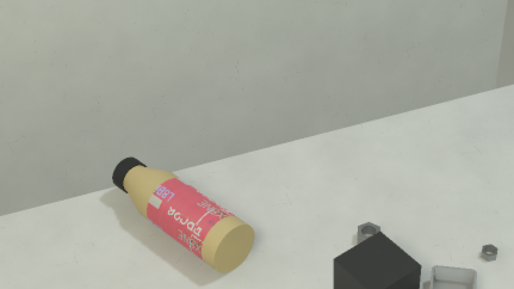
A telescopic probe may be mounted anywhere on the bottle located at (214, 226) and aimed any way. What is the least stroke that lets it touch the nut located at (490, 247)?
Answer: 7.4 inches
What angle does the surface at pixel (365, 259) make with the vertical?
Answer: 90 deg
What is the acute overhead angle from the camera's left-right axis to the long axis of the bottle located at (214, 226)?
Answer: 46 deg
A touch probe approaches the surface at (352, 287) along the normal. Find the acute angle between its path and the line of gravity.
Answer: 90 deg
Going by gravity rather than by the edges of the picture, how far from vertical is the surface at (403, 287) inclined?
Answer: 0 deg
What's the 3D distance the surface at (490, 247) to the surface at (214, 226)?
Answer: 9.1 inches
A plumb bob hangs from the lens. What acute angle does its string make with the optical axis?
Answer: 51 deg
